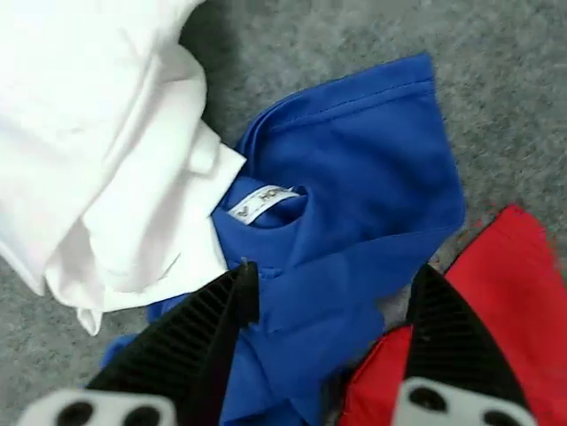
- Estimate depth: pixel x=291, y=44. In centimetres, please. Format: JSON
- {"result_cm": 19}
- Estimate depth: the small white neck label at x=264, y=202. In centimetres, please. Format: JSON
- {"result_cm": 19}
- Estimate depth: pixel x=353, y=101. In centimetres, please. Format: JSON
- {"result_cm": 19}
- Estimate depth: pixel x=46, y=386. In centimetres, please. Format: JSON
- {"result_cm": 24}
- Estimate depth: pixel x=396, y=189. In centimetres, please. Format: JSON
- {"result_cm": 21}
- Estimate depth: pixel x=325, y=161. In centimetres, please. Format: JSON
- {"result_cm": 20}
